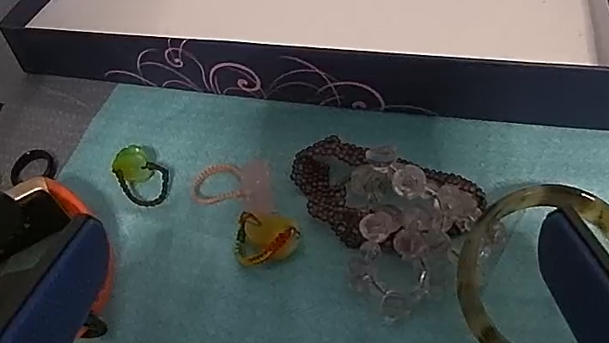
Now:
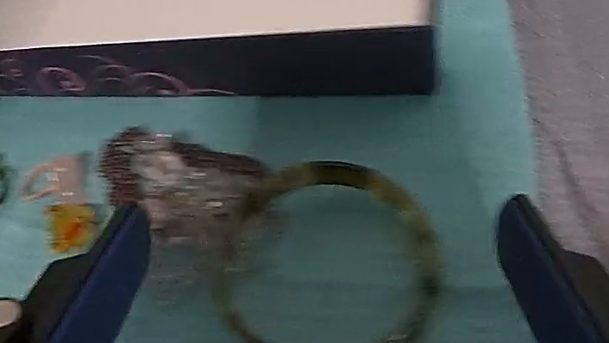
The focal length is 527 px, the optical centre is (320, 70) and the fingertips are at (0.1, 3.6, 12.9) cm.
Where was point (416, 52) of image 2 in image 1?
out of view
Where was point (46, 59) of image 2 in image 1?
[222, 53]
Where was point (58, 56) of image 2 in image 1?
[236, 51]
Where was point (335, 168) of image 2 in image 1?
[560, 192]
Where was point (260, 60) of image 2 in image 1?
[466, 83]
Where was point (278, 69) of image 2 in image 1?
[483, 93]
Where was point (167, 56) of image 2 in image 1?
[368, 67]
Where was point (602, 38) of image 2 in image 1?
out of view
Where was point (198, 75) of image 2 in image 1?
[398, 90]
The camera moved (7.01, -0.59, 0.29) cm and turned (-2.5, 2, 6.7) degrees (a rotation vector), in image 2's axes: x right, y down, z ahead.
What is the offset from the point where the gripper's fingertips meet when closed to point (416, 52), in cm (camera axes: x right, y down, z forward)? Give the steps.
Match in image 1: out of view, so can't triangulate
Estimated depth ≈ 16.8 cm
Right of the camera = (x - centre x) × depth / focal length = (416 - 320) × 16.8 / 527 = 3.1 cm
Down from the camera = (y - centre y) × depth / focal length = (52 - 70) × 16.8 / 527 = -0.6 cm
Offset = (right, down, depth) - fingertips = (3.1, -0.6, 16.8) - (0.1, 3.6, 12.9) = (3.0, -4.2, 3.9) cm
Would the fingertips close on that exact spot? no
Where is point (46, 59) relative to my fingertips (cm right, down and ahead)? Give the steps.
Match in image 1: (222, 53)
Lens distortion: too large to triangulate
Estimated depth ≈ 20.1 cm
Right of the camera ≈ -11.6 cm
Down from the camera ≈ -0.5 cm
Offset = (right, down, depth) - fingertips = (-11.6, -0.5, 20.1) - (0.1, 3.6, 12.9) = (-11.7, -4.1, 7.2) cm
Would the fingertips close on that exact spot? no
